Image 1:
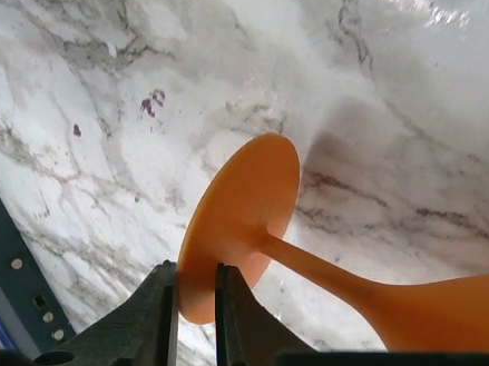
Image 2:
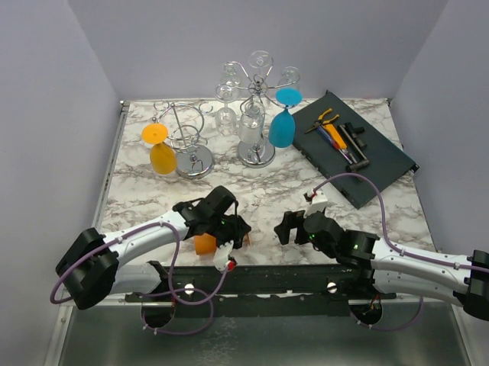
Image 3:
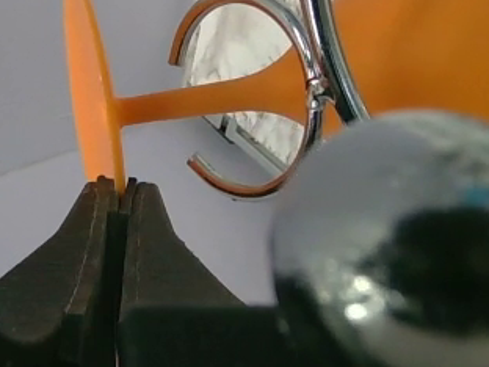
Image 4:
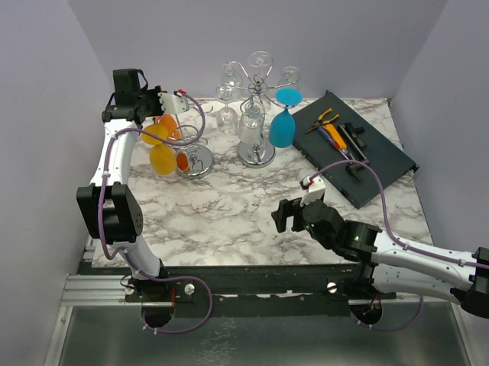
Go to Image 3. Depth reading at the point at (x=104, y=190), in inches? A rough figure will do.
5 in
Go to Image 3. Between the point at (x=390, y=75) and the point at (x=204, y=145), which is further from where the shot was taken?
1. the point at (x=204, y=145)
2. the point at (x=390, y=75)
1
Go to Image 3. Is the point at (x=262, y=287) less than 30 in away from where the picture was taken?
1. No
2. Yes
2
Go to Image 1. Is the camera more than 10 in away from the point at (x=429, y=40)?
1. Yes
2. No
2
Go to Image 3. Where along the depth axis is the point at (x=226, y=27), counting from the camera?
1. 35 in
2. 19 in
2
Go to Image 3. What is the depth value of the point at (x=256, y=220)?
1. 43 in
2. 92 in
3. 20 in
3
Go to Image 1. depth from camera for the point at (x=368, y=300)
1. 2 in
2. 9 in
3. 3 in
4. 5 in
4
